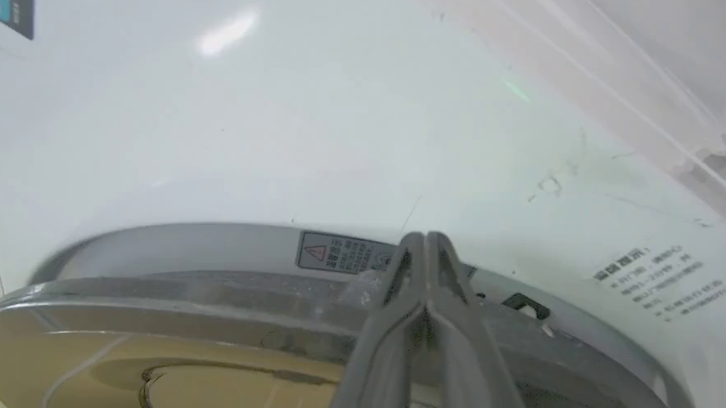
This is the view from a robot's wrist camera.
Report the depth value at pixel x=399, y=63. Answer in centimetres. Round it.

11

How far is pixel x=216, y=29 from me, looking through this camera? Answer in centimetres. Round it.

12

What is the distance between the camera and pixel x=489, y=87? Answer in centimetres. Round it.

11

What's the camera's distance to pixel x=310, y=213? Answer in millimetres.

154

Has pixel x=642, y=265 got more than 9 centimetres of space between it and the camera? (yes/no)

yes

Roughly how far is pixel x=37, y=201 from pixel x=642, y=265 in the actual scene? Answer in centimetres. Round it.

25

